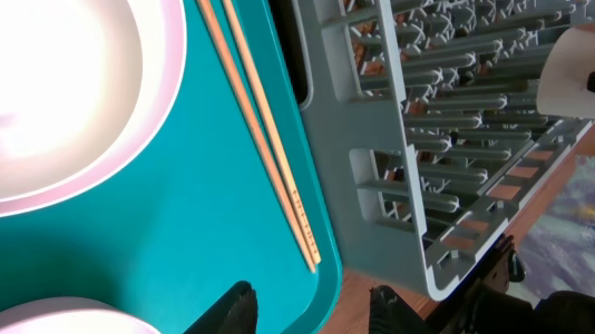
The distance between the lens and point x=235, y=10 is 25.0 cm.
In the depth comparison of point x=35, y=99 and point x=193, y=109, the closer one is point x=35, y=99.
Comparing how far point x=520, y=237 and point x=500, y=85 are from the camera, the nearer is point x=500, y=85.
Measured from the camera, point x=458, y=101 is 36.6 cm away.
By my estimate, point x=351, y=144 is 25.8 cm from the camera.
The distance separating point x=35, y=99 and point x=500, y=85 is roughly 44.9 cm.
The distance from point x=520, y=237 to point x=235, y=10 is 63.9 cm.
